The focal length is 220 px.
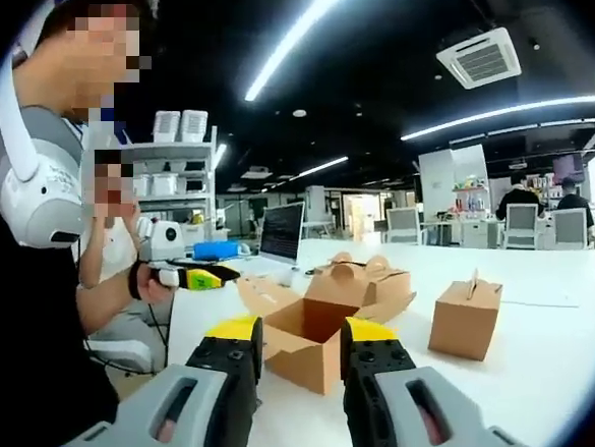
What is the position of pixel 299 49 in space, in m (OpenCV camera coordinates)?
(0.014, -1.873, 1.751)

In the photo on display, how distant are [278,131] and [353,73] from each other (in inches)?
78.69

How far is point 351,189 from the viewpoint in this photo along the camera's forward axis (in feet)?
17.473

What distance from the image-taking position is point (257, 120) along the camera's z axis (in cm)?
336.7

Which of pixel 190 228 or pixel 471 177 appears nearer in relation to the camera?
pixel 190 228

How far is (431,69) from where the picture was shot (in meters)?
1.737

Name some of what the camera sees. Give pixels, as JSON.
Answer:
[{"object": "white table", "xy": [540, 370]}, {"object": "brown box", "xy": [313, 341]}]

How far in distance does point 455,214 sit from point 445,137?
1.995 meters

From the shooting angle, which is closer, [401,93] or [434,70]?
[434,70]

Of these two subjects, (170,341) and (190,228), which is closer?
(170,341)

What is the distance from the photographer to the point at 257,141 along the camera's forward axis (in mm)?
4145

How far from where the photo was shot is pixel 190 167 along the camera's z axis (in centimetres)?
315.4

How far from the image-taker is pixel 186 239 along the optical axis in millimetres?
2030

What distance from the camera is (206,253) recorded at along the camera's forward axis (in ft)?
3.755

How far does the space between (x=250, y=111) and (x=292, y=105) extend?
2.224ft

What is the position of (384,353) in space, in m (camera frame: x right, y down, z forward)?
(0.035, 0.053, 0.069)

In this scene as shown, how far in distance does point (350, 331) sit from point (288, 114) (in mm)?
3652

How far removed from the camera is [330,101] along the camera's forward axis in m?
2.848
